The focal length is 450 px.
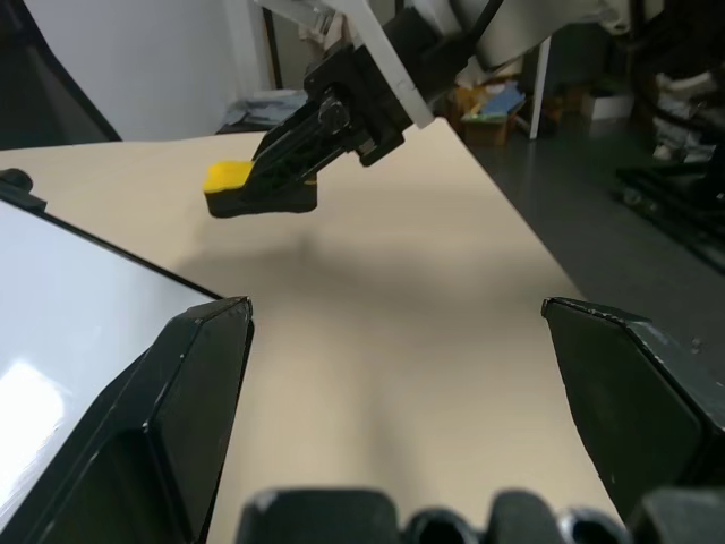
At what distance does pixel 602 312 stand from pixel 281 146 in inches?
7.27

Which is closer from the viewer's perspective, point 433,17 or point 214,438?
point 214,438

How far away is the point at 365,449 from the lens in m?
0.17

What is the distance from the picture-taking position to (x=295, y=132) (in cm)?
22.7

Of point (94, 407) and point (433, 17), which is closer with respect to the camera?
point (94, 407)

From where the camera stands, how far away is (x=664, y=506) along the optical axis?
52 millimetres

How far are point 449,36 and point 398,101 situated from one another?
0.04 meters

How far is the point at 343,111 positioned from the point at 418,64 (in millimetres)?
42

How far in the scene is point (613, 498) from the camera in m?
0.08

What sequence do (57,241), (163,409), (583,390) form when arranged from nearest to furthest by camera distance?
(163,409) < (583,390) < (57,241)

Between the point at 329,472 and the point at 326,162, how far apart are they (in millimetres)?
150

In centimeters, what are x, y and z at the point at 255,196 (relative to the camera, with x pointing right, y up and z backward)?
(-5.9, 4.3, -24.8)

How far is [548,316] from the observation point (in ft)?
0.34

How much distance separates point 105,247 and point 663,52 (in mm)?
287

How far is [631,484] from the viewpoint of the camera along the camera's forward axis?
0.07 metres

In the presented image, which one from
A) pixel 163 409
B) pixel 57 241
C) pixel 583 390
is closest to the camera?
pixel 163 409

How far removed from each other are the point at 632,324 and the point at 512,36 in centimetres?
17.4

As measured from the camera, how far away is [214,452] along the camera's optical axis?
75 millimetres

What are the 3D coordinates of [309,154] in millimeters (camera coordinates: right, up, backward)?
(-27, 61, -228)

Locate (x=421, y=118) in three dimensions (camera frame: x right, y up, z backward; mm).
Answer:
(28, 73, -211)

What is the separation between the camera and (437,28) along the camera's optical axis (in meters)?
0.20

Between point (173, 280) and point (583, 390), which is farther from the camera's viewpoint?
point (173, 280)

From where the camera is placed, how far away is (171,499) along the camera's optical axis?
0.06m
